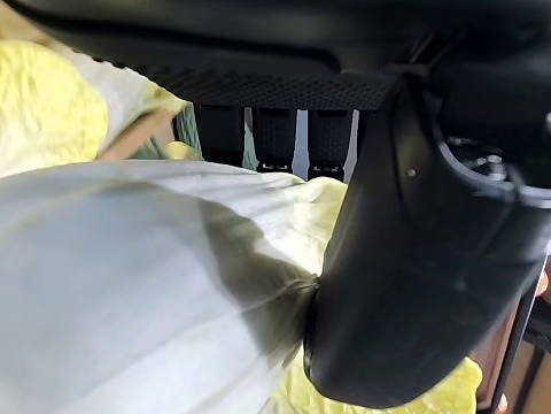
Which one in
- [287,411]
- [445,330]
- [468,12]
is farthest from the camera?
[287,411]

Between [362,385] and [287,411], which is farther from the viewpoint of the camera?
[287,411]

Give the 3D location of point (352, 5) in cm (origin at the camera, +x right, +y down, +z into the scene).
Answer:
(1.0, -2.6, 4.3)

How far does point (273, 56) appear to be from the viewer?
5.3 centimetres

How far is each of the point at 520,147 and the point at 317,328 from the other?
0.053 meters

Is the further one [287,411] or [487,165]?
[287,411]

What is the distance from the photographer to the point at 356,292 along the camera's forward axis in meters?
0.069

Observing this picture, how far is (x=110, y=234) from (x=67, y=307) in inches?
0.69

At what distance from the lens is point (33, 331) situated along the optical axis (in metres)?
0.077

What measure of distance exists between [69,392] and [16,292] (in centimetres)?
2.5

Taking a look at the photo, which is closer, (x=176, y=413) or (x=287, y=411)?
(x=176, y=413)

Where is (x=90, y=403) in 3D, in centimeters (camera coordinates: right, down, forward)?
(-3.5, 3.8, 7.3)

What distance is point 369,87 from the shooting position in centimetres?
6.9

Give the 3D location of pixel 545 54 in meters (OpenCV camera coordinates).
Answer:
(0.036, -0.020, 0.042)

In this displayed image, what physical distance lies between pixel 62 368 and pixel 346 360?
0.057m

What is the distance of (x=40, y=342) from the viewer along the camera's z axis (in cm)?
7.6

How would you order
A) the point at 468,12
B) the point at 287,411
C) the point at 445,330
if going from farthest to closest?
the point at 287,411 > the point at 445,330 > the point at 468,12

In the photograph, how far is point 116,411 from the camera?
0.241 ft

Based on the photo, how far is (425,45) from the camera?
0.046 meters

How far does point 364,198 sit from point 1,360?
77mm

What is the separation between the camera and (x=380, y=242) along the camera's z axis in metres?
0.059

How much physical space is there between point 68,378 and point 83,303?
0.047 feet

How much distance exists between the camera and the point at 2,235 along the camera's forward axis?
88 millimetres
